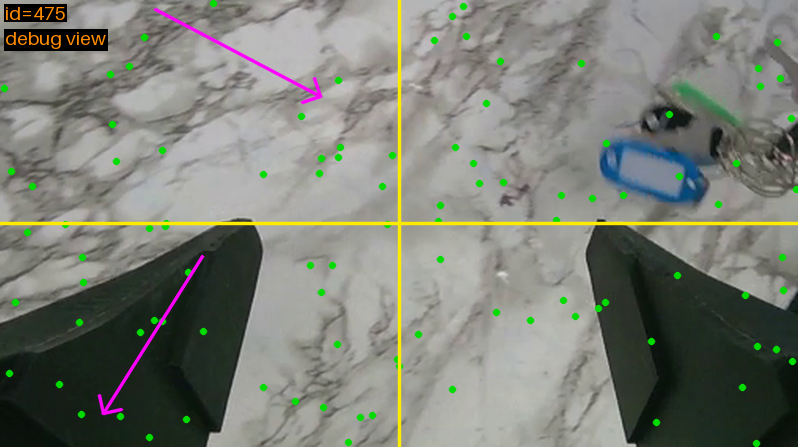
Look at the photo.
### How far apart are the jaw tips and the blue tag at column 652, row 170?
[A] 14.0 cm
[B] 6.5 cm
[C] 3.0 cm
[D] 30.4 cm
[D]

